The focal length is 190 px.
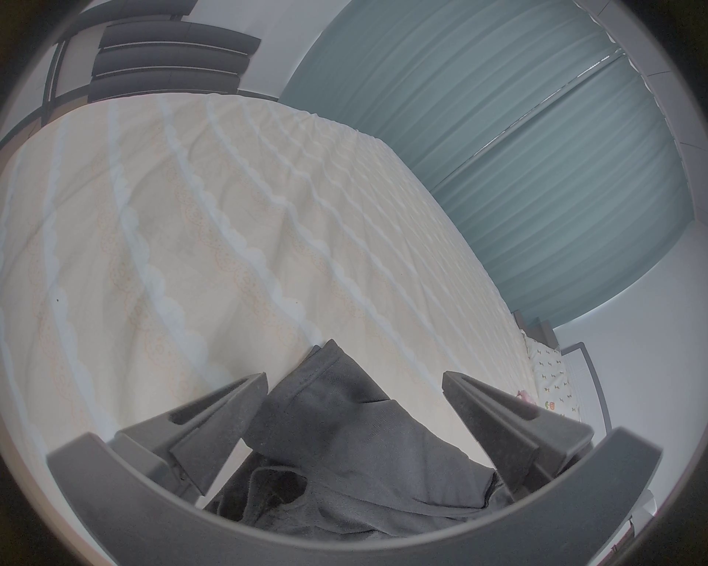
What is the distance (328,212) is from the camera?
260 millimetres

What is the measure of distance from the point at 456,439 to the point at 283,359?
274mm

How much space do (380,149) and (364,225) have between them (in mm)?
729

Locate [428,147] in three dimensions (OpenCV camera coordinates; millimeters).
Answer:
(527, -953, 1111)

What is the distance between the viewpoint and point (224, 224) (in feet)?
0.499

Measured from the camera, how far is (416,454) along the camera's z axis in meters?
0.146

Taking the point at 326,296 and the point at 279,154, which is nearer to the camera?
the point at 326,296

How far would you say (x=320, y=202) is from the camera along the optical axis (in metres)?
0.261

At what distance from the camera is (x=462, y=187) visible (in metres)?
1.135

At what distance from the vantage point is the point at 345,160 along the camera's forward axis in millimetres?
414

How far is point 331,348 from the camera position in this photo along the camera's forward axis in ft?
0.514

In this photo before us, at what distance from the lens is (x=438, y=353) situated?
0.274 metres

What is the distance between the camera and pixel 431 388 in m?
0.226

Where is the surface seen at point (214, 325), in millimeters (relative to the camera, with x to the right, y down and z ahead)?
(-95, 29, 112)

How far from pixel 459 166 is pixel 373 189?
1.105 meters

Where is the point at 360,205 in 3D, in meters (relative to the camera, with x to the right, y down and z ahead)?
(0.013, -0.143, 0.336)

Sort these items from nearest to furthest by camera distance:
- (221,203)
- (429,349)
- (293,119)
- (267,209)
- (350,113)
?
(221,203) < (267,209) < (429,349) < (293,119) < (350,113)

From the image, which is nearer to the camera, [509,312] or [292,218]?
[292,218]

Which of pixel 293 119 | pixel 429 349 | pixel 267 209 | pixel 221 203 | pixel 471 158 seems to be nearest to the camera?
pixel 221 203

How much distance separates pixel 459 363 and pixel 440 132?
1.439 meters

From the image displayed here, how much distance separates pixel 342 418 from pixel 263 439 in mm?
62

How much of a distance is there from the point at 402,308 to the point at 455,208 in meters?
1.308

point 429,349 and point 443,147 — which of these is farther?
point 443,147
